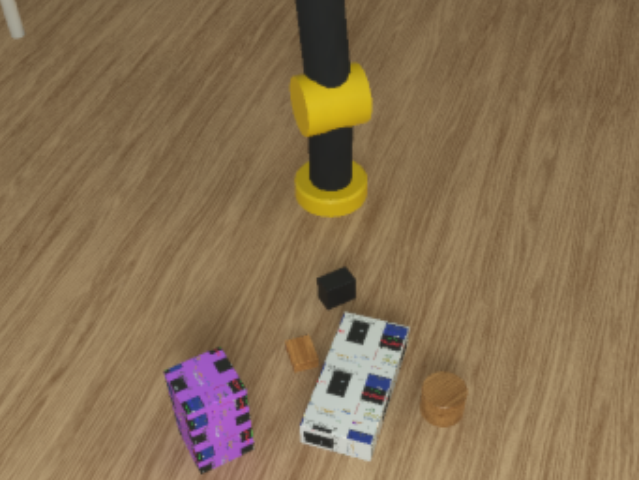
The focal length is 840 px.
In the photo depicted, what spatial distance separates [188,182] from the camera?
136.5 cm

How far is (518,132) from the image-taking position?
144.0 centimetres

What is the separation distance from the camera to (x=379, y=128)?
1456 millimetres

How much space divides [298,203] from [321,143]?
0.410ft

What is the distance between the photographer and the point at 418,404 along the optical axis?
3.461 feet

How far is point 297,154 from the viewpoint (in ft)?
4.627

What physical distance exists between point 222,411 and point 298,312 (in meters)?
0.269

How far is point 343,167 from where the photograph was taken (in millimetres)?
1267

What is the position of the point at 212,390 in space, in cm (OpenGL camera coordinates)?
(-11.8, -16.6, -91.9)

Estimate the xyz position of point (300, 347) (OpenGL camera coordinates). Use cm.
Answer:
(-2.5, -14.1, -109.9)

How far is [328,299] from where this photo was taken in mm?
1151

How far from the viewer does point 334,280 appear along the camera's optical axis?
1.152 meters

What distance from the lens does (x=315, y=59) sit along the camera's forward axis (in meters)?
1.152

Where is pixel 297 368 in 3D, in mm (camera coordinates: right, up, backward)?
(-29, -167, -1086)
